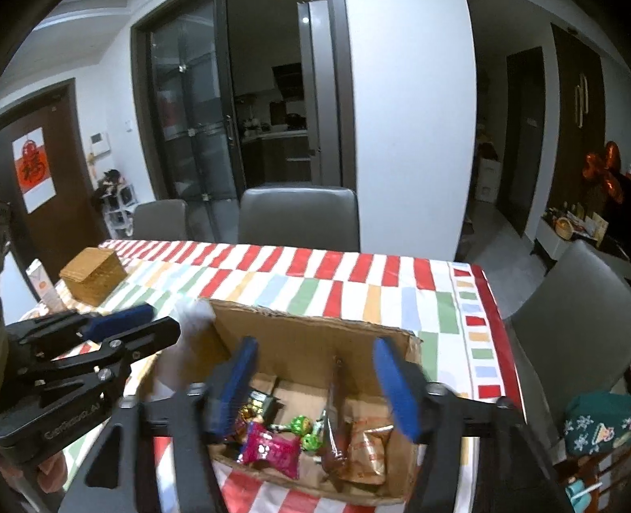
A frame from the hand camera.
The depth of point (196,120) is five feet.
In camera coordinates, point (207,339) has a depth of one foot.
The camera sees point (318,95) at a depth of four feet.
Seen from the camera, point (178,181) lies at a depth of six feet.
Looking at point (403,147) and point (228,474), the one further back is point (403,147).
